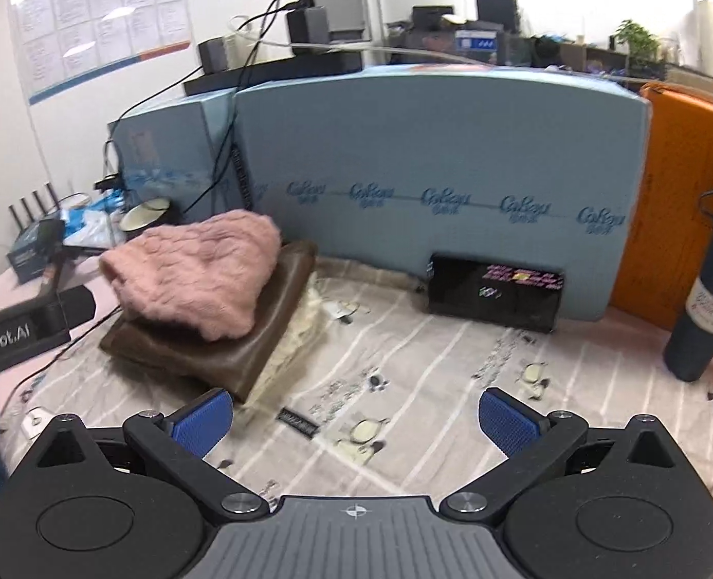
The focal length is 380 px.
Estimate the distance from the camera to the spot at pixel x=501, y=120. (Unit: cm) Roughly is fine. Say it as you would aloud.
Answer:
thirty-four centimetres
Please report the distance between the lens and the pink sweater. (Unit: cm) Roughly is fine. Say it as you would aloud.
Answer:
thirty-seven centimetres
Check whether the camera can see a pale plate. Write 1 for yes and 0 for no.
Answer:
0
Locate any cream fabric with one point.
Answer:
x=298, y=337
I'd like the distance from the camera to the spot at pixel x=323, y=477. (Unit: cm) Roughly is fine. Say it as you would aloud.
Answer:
thirty-one centimetres
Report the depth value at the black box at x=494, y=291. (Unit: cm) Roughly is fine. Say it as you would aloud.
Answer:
forty-three centimetres
